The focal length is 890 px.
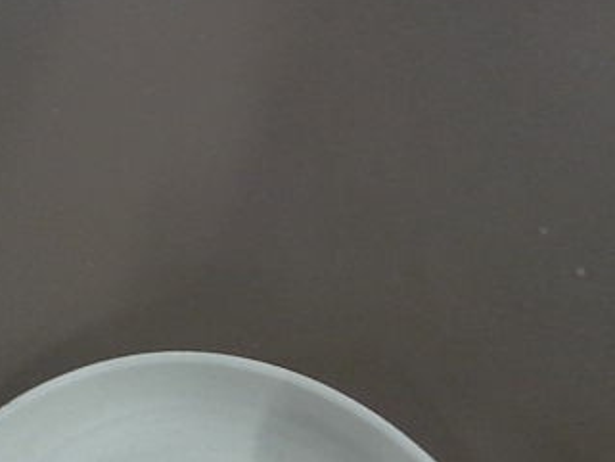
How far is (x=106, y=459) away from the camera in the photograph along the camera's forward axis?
0.831 feet

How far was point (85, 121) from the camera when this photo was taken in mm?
302

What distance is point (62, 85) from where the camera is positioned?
30.9 centimetres

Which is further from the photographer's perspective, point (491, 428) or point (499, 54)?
point (499, 54)

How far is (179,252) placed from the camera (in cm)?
28.2

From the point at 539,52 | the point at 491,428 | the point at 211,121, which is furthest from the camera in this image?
the point at 211,121

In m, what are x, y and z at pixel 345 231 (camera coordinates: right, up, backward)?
(0.011, 0.000, -0.271)

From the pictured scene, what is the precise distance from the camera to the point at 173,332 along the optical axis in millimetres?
276

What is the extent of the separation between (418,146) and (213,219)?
68 millimetres

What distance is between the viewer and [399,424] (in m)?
0.254

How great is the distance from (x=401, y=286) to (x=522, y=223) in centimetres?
3.9

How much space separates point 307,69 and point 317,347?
0.294 feet

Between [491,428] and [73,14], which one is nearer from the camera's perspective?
[491,428]

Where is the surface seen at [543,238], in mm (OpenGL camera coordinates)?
(66, -2, -257)

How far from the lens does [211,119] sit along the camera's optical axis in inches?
11.45

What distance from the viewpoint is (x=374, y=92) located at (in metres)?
0.279

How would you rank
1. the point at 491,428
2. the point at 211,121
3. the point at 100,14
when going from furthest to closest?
1. the point at 100,14
2. the point at 211,121
3. the point at 491,428

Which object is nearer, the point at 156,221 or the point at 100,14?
the point at 156,221

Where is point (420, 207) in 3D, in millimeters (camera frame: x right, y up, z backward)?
(33, 7, -267)

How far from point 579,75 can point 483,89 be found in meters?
0.027

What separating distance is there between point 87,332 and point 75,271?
21mm

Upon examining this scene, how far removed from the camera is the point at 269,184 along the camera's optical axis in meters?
0.281

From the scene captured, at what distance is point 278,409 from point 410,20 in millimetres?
128
